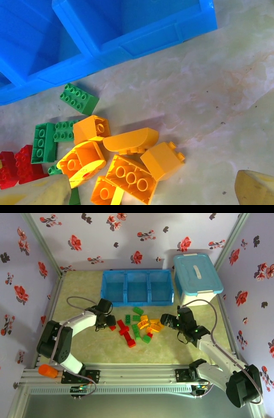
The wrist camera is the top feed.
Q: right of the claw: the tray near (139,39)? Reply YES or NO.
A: NO
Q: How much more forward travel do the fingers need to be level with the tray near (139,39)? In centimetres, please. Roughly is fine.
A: 16
